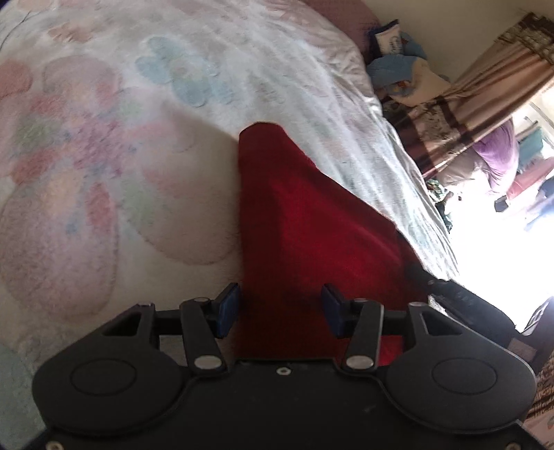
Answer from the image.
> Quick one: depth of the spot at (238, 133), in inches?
11.1 in
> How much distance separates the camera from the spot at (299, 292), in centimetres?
15.2 cm
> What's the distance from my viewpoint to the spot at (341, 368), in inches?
2.4 in
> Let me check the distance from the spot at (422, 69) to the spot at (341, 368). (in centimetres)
204.1 cm
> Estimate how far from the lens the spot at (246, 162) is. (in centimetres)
23.9 cm
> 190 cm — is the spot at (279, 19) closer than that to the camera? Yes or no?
Yes
